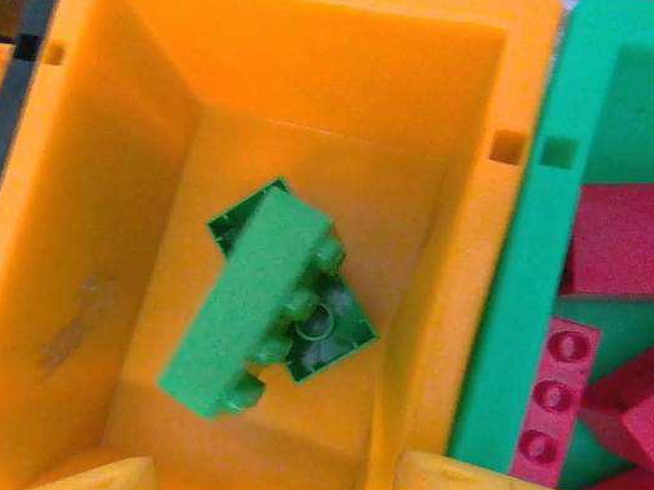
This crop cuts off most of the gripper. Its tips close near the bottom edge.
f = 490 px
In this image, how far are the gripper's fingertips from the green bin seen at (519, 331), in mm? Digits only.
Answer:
56
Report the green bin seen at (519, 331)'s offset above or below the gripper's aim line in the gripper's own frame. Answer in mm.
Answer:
up by 24
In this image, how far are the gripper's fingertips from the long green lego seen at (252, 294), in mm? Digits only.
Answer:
51
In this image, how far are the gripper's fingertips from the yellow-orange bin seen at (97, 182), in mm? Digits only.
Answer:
101
